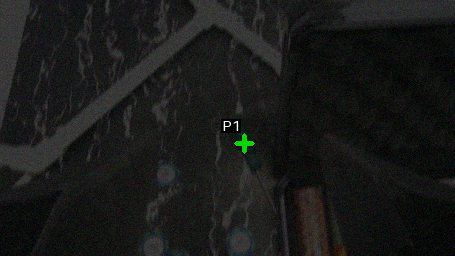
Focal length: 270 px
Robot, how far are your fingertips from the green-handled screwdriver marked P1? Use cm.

The straight-line distance between the gripper tips and the green-handled screwdriver marked P1 is 24.8 centimeters.

